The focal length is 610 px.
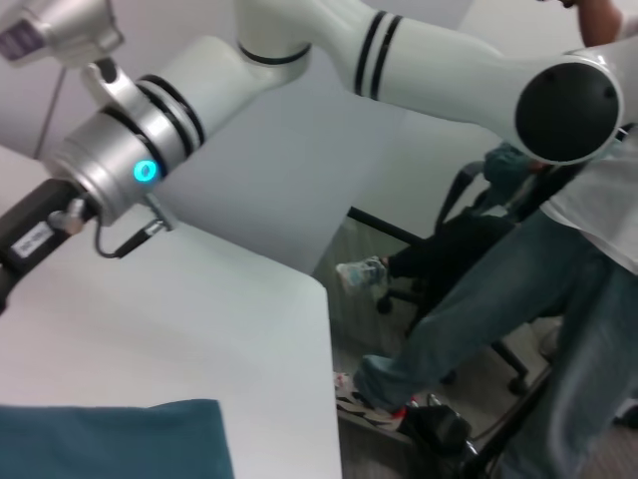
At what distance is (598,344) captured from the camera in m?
1.184

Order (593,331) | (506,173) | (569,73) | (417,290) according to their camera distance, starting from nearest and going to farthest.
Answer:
(569,73)
(593,331)
(506,173)
(417,290)

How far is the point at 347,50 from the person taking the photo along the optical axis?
442 mm

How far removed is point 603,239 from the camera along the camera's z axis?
3.695ft

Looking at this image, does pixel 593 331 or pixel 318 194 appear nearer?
pixel 318 194

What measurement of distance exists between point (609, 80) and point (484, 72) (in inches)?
3.06

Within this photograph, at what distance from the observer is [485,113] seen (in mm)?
428

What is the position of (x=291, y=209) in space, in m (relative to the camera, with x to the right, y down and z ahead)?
(-0.028, -0.046, 0.800)

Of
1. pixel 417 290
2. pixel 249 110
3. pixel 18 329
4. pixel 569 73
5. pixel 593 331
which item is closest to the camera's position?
pixel 569 73

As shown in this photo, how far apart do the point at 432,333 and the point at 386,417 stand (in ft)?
1.126

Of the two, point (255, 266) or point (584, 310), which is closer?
point (255, 266)

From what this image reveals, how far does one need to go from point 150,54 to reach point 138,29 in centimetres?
2.9

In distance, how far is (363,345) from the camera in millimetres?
2196

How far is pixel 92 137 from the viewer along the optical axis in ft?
1.346

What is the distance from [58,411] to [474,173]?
1944 millimetres

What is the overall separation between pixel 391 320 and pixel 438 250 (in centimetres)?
48.3

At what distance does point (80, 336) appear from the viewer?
52.2 cm

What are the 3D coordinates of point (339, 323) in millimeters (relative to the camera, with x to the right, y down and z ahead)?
(99, 296, 2246)

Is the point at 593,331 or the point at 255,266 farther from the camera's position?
the point at 593,331

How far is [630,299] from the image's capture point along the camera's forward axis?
1.138m

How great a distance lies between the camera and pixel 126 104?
41.3 cm

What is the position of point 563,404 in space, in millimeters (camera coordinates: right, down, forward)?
(509, 326, 1243)

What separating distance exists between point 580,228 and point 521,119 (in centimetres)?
83.9
